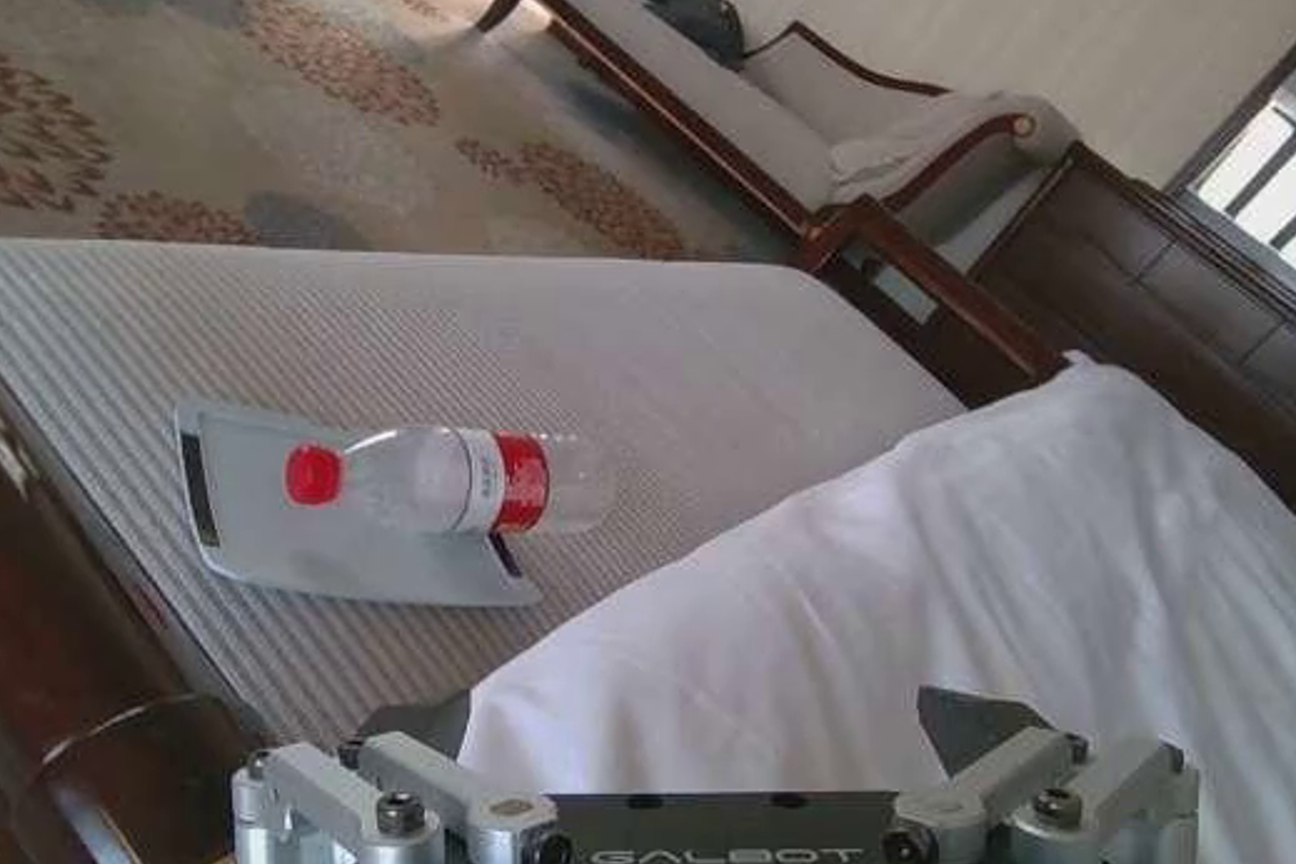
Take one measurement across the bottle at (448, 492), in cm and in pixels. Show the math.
Actual span ≈ 6.0 cm
Endpoints: (448, 531), (450, 429)
Apparent span = √((450 − 448)² + (531 − 429)²) = 102 px
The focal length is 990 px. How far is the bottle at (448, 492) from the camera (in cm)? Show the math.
Distance = focal length × actual span / apparent span = 990 × 6.0 / 102 = 58.2 cm
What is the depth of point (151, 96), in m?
1.807
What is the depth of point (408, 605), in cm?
53.6
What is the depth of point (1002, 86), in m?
3.335
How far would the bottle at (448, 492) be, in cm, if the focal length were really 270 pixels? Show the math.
Distance = focal length × actual span / apparent span = 270 × 6.0 / 102 = 15.9 cm
